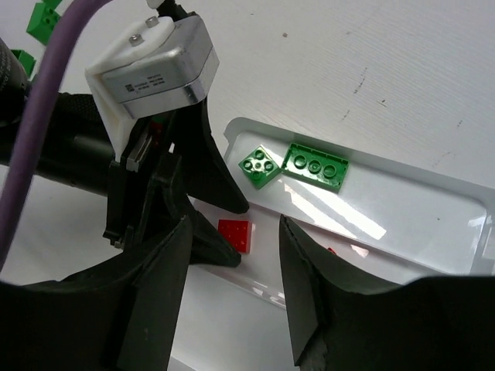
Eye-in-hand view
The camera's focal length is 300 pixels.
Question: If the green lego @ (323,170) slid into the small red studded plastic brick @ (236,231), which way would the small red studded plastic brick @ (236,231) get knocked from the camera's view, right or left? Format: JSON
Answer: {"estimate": "left"}

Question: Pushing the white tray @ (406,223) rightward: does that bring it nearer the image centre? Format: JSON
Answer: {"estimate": "no"}

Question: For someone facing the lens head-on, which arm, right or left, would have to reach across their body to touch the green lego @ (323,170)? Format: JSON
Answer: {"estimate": "right"}

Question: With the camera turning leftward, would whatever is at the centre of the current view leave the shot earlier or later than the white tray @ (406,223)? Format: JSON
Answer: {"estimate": "later"}

